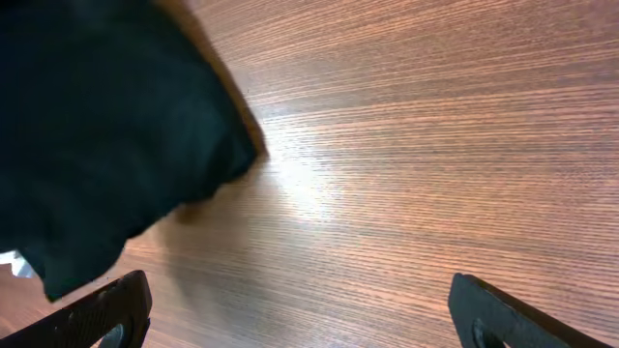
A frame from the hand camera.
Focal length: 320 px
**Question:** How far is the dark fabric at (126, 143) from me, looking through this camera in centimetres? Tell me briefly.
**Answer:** The depth of the dark fabric is 27.8 cm.

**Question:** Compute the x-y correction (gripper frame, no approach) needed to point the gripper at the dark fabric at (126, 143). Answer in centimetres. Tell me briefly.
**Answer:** Shift 16.2 cm to the left and 2.1 cm down.

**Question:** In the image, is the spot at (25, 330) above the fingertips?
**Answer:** No.

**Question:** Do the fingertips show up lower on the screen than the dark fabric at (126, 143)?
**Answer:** Yes.

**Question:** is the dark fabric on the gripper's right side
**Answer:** No.

